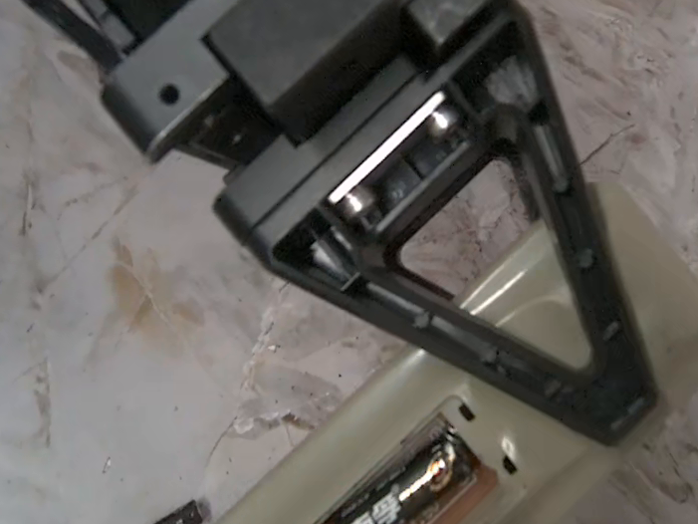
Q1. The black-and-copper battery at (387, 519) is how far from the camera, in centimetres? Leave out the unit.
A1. 14

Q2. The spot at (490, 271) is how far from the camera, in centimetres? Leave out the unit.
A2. 14

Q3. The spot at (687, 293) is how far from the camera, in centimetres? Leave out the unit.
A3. 13

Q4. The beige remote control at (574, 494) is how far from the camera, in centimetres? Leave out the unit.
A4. 14

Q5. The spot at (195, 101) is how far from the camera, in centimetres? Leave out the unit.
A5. 11

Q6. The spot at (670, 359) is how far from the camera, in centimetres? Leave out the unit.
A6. 13

